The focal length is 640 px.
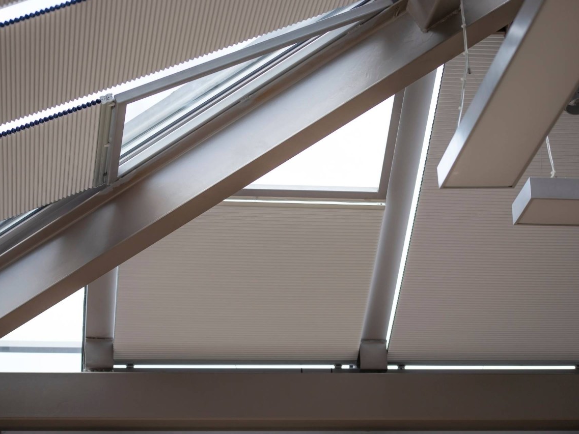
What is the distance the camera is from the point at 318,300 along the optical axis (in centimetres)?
698

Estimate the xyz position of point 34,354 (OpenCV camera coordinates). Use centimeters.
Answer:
(-276, 149, 694)

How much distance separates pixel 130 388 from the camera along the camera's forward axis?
6.79m

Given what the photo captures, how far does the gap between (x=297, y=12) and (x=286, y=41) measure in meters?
0.31

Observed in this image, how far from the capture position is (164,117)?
16.1ft

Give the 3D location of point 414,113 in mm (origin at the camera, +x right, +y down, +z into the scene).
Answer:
(1113, -928, 5772)

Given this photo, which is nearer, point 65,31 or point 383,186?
point 65,31

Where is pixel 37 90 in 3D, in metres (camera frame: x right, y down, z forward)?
(-1.49, -0.75, 3.80)

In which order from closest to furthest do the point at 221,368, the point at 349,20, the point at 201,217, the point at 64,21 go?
the point at 64,21
the point at 349,20
the point at 201,217
the point at 221,368

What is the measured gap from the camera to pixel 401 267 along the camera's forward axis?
22.6ft

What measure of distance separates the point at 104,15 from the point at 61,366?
15.0ft

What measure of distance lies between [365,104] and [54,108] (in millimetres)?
2058

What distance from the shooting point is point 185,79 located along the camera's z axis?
4.10 metres

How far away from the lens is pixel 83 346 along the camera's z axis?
6904 millimetres

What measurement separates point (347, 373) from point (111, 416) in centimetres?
256

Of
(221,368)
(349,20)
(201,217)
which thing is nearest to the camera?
(349,20)

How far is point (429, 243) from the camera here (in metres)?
6.65

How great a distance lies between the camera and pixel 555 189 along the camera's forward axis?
332 centimetres

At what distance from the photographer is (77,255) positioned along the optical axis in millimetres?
4711

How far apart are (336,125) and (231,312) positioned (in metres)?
3.10

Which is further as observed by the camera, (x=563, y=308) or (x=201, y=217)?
(x=563, y=308)

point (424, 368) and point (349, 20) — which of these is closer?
point (349, 20)

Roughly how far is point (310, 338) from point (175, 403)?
5.32 feet
